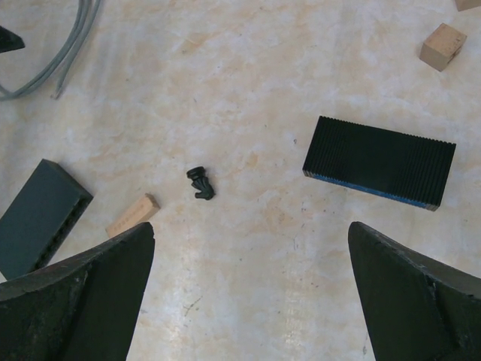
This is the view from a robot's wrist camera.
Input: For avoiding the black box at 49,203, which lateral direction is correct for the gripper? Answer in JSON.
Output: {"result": "right"}
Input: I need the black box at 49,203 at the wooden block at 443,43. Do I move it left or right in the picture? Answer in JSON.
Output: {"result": "right"}
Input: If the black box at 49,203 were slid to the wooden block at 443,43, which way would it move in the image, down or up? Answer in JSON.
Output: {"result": "up"}
